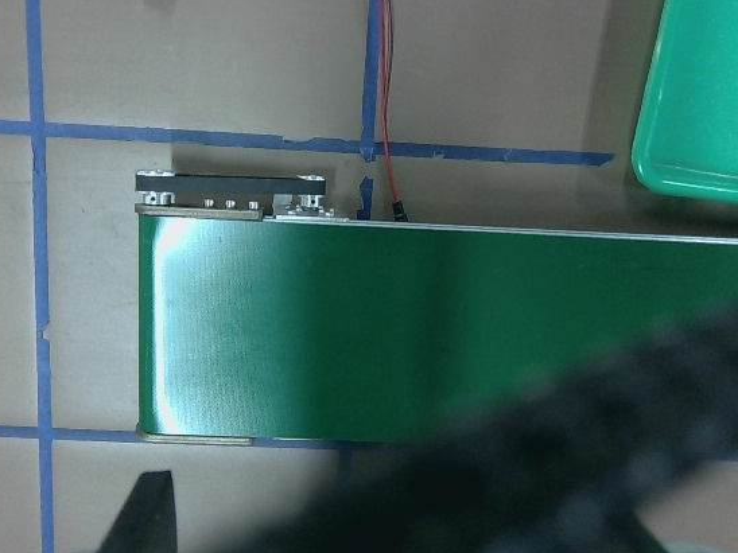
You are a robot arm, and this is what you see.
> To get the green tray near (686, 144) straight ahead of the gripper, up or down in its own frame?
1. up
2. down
1. up
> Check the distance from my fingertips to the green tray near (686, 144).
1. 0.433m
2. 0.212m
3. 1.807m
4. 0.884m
1. 0.433m
